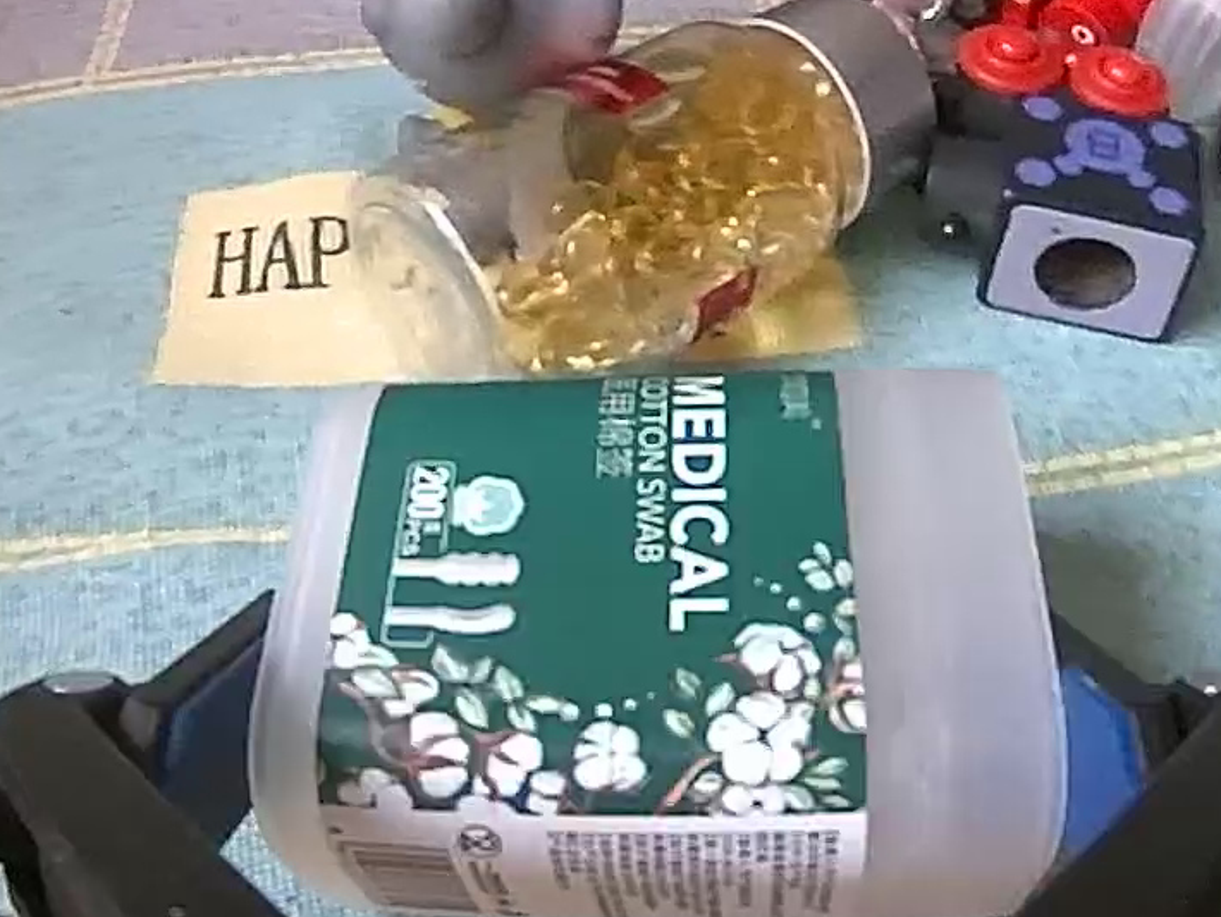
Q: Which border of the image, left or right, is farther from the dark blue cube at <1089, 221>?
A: left
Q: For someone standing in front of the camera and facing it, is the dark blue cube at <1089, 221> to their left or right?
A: left
